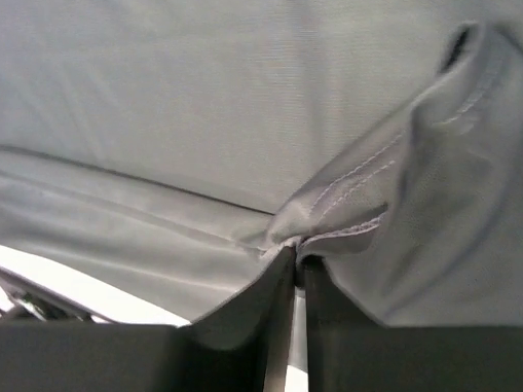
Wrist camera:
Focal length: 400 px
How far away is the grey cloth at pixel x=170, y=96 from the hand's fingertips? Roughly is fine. About 0.11 m
